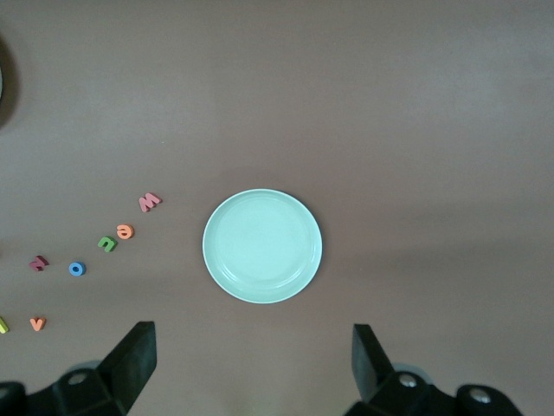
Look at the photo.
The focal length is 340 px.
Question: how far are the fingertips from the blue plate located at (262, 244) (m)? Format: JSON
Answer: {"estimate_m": 0.412}

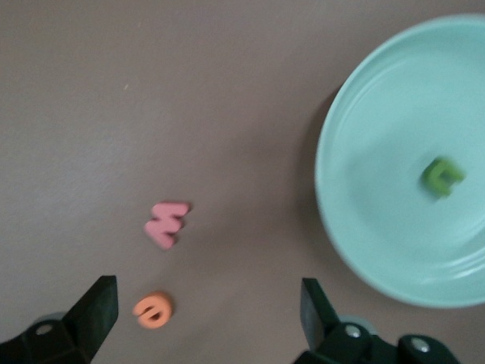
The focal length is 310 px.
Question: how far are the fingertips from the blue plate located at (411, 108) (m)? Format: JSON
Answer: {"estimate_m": 0.189}

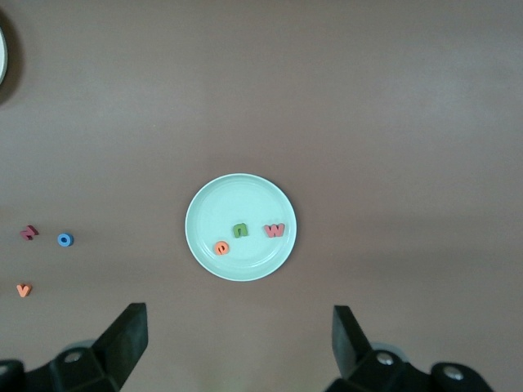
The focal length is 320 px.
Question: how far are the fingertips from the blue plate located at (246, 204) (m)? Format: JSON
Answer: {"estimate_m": 0.414}

